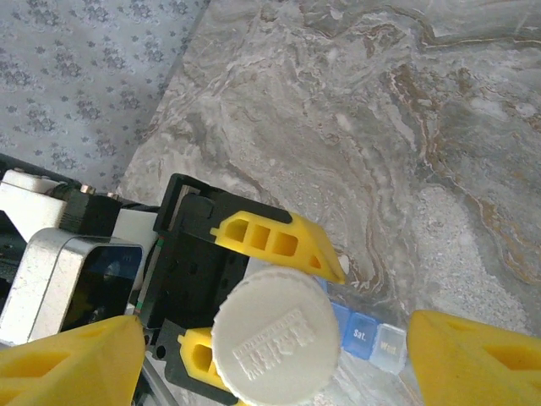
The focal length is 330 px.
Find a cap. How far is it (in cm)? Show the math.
Pixel: (275, 329)
Edges: (213, 360), (335, 317)
Apparent size = √((335 − 213)² + (360 − 317)²) = 129 px
Actual size ≈ 4.1 cm
Distance from the camera = focal length × actual size / apparent size = 330 × 4.1 / 129 = 10.5 cm
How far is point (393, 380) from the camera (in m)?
0.317
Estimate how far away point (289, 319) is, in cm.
10.4
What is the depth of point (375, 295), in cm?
34.7
